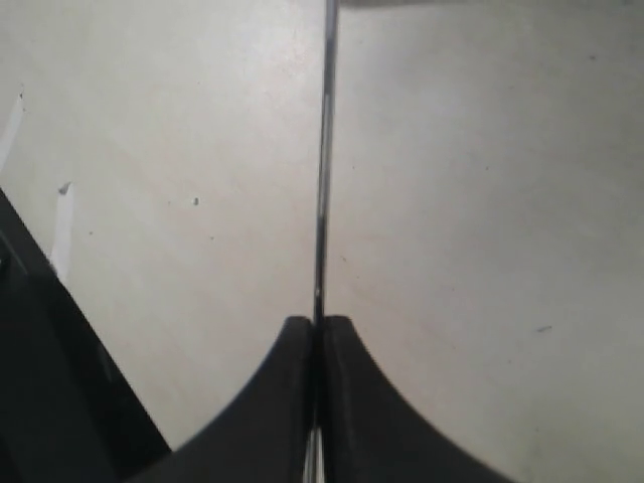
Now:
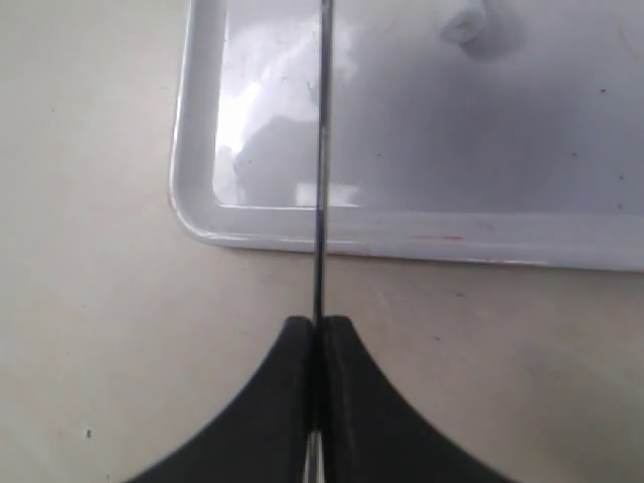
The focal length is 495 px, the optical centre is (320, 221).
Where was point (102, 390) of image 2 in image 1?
[211, 159]
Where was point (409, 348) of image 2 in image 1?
[556, 74]
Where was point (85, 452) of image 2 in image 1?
[192, 217]
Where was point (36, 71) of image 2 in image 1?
out of view
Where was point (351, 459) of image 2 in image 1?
on the gripper
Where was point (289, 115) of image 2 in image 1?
out of view
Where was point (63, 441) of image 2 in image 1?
[172, 209]
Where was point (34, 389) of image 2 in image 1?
[148, 165]
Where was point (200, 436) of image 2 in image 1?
on the gripper
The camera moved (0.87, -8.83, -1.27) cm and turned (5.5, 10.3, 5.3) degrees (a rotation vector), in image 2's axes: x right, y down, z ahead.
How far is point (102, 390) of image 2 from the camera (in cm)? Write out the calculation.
Same point in image 1: (211, 159)
Lens distortion: small
Corrected for the turn = (211, 159) rotated by (-5.5, -10.3, -5.3) degrees = (110, 220)
Shift in y = 220 - 390 = -170 px
Pixels from centre = 220 - 221 = -1 px
Depth = (focal length * move down - pixels from centre * move ahead) / shift = (495 * (-8.83) - (-1) * (-1.27)) / (-170) = (-4370.85 - 1.27) / (-170) = -4372.12 / (-170) = 25.7 cm
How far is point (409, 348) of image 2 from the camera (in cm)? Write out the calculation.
Same point in image 1: (556, 74)
Lens distortion: small
Corrected for the turn = (556, 74) rotated by (-5.5, -10.3, -5.3) degrees = (439, 117)
Shift in y = 117 - 348 = -231 px
Pixels from centre = 117 - 221 = -104 px
Depth = (focal length * move down - pixels from centre * move ahead) / shift = (495 * (-8.83) - (-104) * (-1.27)) / (-231) = (-4370.85 - 132.08) / (-231) = -4502.93 / (-231) = 19.5 cm
